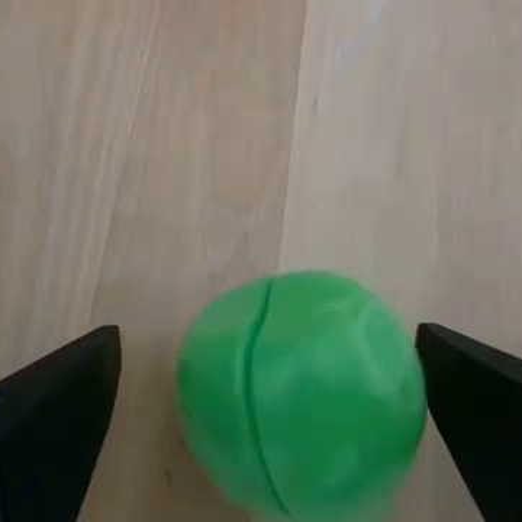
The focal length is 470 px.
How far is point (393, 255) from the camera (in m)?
0.137
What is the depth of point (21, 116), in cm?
13.6
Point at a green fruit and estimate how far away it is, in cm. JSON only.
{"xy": [303, 384], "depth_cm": 8.0}
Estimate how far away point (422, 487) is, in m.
0.121
